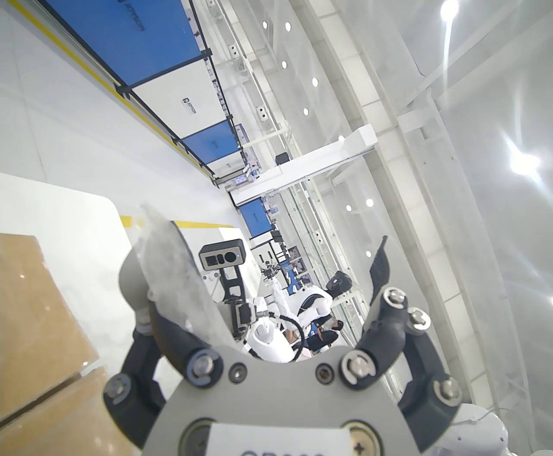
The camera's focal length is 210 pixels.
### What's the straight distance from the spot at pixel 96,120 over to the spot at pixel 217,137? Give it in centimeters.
234

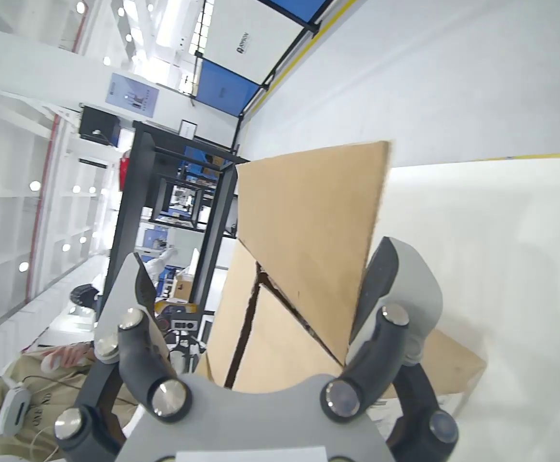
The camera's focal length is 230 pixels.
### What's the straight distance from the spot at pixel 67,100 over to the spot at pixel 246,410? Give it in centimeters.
437

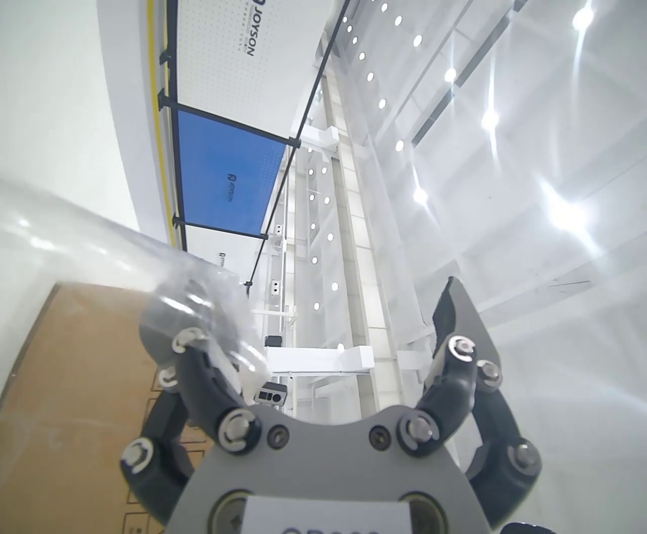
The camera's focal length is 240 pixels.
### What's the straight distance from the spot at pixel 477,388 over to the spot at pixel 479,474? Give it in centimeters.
2

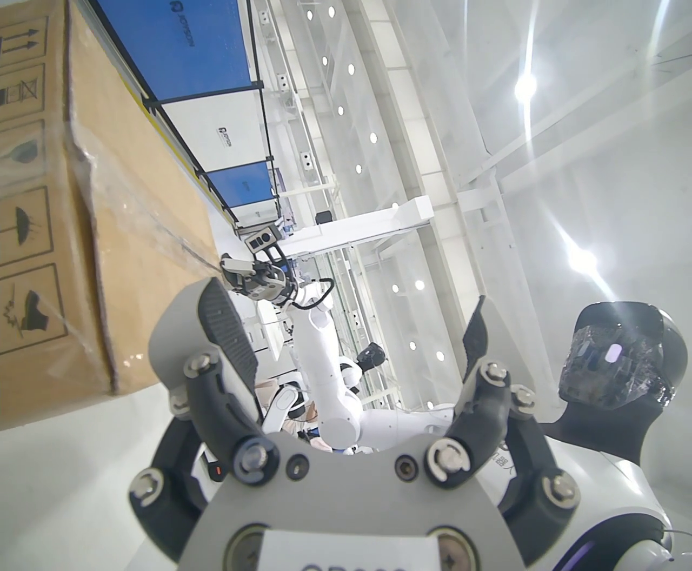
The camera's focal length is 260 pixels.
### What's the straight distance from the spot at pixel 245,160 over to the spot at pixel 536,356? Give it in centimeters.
612

